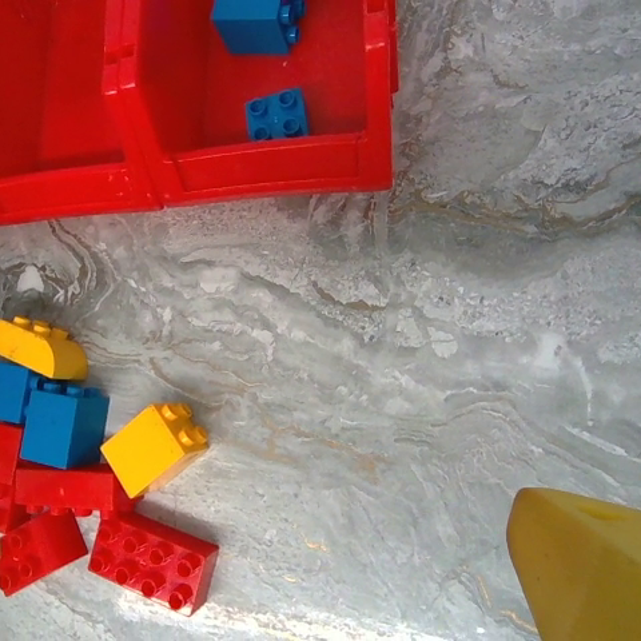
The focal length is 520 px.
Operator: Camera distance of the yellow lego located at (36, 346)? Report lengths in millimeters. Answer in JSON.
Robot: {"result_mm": 294}
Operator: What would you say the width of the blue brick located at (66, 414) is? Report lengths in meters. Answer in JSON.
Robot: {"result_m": 0.043}
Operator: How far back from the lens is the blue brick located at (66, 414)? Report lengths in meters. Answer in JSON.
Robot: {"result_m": 0.281}
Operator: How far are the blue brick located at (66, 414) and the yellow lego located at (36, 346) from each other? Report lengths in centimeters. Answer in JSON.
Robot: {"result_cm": 4.4}
